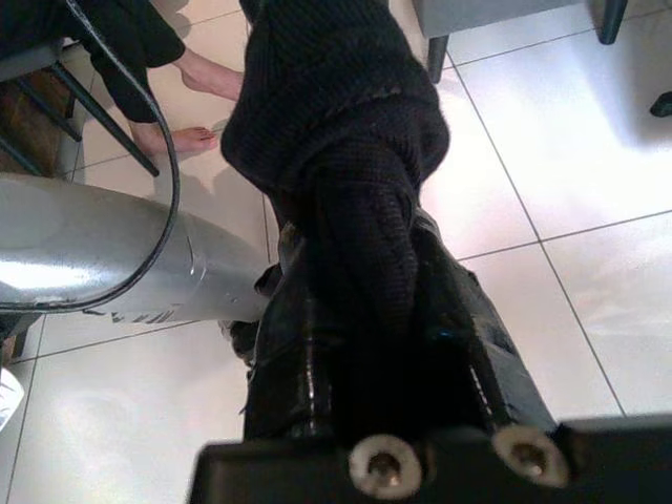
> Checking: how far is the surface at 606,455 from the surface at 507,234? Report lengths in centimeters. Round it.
87
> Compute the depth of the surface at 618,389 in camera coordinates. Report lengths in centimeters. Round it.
71
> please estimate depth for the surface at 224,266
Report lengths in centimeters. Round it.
35
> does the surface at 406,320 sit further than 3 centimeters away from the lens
yes
